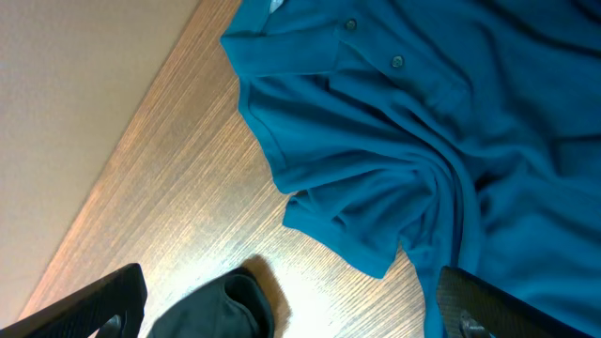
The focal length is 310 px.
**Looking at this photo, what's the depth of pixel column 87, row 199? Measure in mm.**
469

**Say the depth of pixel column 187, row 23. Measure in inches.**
15.6

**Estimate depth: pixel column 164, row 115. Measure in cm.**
40.9

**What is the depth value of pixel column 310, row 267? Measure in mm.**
332

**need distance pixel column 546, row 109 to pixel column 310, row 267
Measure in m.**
0.260

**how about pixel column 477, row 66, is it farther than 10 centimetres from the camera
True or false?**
true

